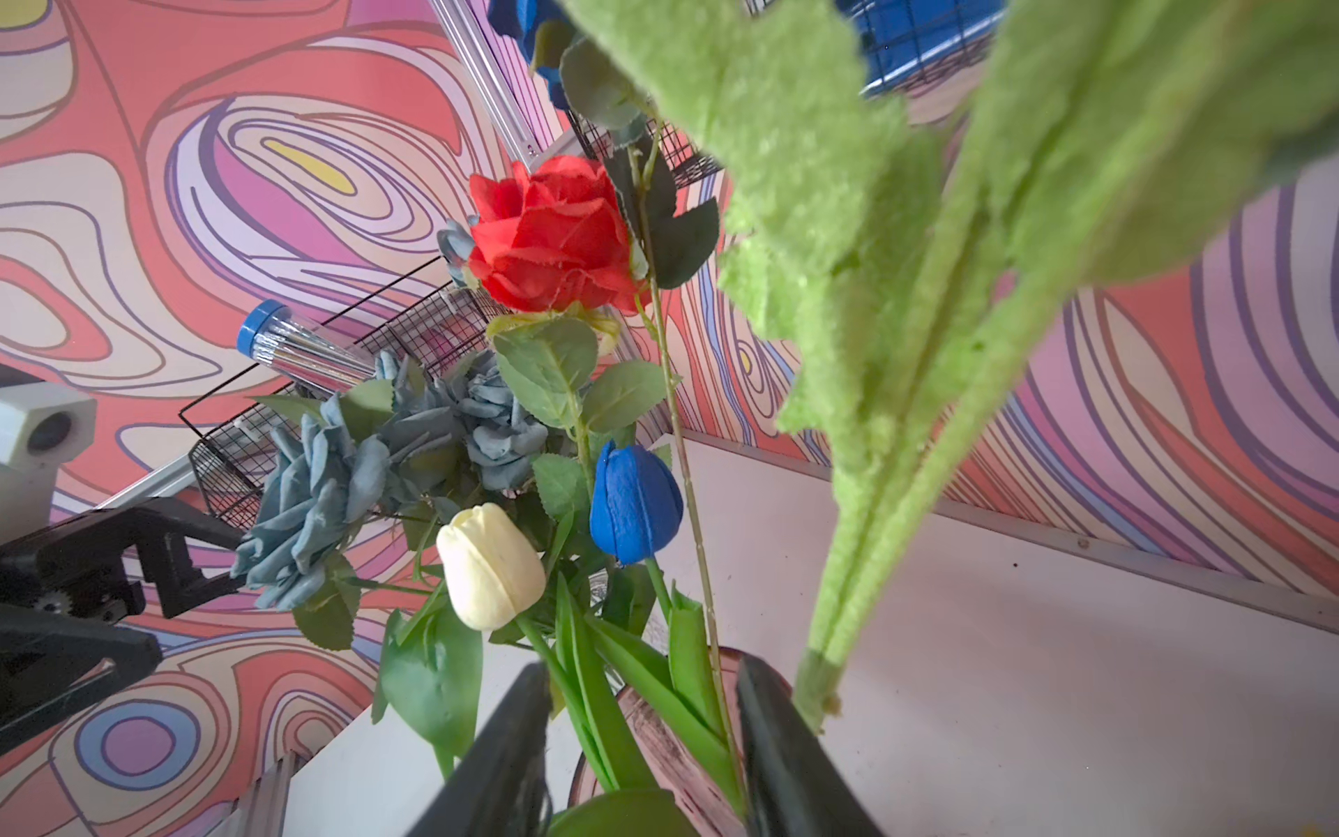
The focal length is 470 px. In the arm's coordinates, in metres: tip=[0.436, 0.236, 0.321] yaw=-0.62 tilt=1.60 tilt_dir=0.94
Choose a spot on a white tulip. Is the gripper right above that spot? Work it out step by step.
White tulip: at (490, 559)
Going straight down, the gripper lands: below the picture
Gap right in the picture ~ -0.068 m
Gap up in the picture ~ 0.073 m
Picture right, in the arm's axes = (cos(yaw), sin(yaw)) = (cos(-0.62), sin(-0.62)) = (0.814, -0.581)
Picture up, in the arm's axes = (-sin(yaw), cos(yaw)) = (0.581, 0.814)
Move = gap right * picture right + gap up * picture up = -0.068 * (0.814, -0.581) + 0.073 * (0.581, 0.814) = (-0.013, 0.099) m
Target = tip + move = (0.436, 0.236) + (-0.013, 0.099) = (0.423, 0.335) m
Distance to move = sqrt((-0.013)**2 + 0.099**2) = 0.100 m
Lined up (within 0.02 m)? 0.100 >= 0.02, so no
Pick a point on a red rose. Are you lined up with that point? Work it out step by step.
Red rose: at (551, 231)
Going straight down, the gripper lands: below the picture
Gap right in the picture ~ -0.006 m
Gap up in the picture ~ 0.126 m
Picture right, in the arm's axes = (cos(yaw), sin(yaw)) = (cos(-0.62), sin(-0.62)) = (0.814, -0.581)
Picture up, in the arm's axes = (-sin(yaw), cos(yaw)) = (0.581, 0.814)
Move = gap right * picture right + gap up * picture up = -0.006 * (0.814, -0.581) + 0.126 * (0.581, 0.814) = (0.068, 0.106) m
Target = tip + move = (0.436, 0.236) + (0.068, 0.106) = (0.504, 0.342) m
Distance to move = sqrt(0.068**2 + 0.106**2) = 0.126 m
Lined up (within 0.02 m)? 0.126 >= 0.02, so no
